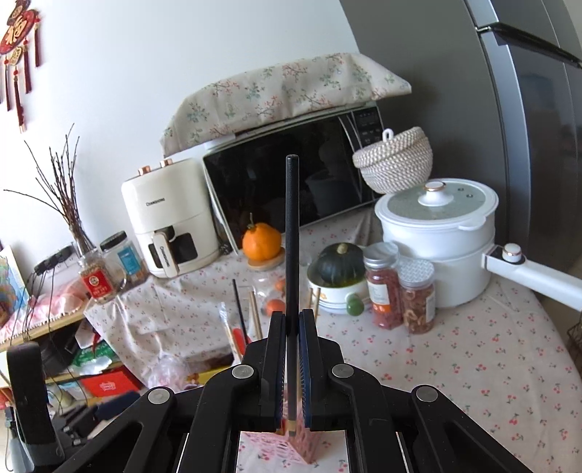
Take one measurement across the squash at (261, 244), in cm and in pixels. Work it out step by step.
Physical span ≈ 7.5 cm
Endpoints: (256, 260), (268, 224)
Span in pixels = √((268 - 256)² + (260 - 224)²) = 38 px
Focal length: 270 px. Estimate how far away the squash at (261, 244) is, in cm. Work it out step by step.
Depth = focal length · physical span / span in pixels = 270 · 7.5 / 38 = 53.3 cm
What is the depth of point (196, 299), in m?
0.696
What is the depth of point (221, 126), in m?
0.508
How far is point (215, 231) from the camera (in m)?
0.729
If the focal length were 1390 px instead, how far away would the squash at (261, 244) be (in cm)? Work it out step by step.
Depth = focal length · physical span / span in pixels = 1390 · 7.5 / 38 = 274.3 cm
